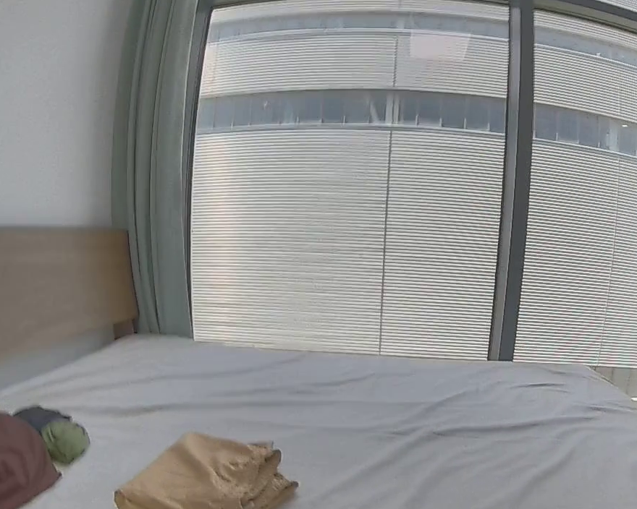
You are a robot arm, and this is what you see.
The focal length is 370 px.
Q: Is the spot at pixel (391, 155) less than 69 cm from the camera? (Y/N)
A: N
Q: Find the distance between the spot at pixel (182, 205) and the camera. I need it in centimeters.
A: 165 cm
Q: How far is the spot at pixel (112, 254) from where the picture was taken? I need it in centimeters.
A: 157 cm
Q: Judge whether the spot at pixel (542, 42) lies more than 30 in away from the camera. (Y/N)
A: Y
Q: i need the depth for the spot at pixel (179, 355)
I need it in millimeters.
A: 1362 mm
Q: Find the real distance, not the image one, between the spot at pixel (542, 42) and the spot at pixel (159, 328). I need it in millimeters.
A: 2061 mm
